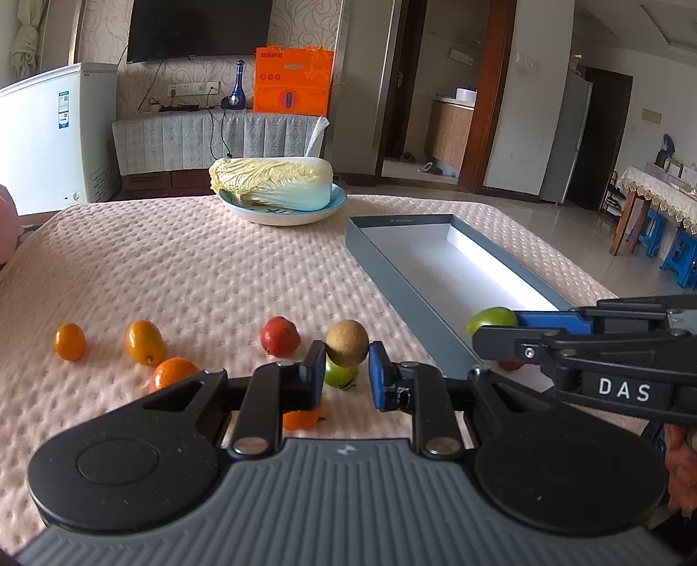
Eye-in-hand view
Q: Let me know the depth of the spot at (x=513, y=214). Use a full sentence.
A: The z-distance from the camera to the spot at (x=513, y=214) is 2.468 m.
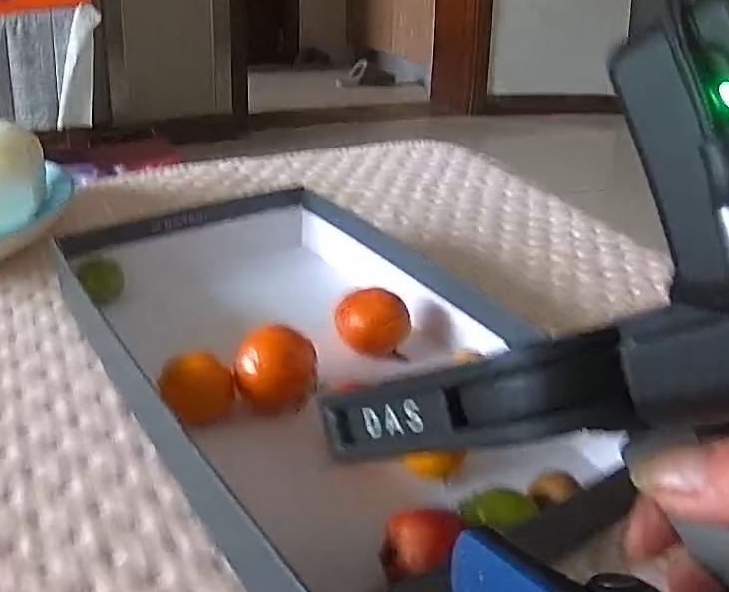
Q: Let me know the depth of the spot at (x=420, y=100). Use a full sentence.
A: The z-distance from the camera to the spot at (x=420, y=100) is 3.015 m.
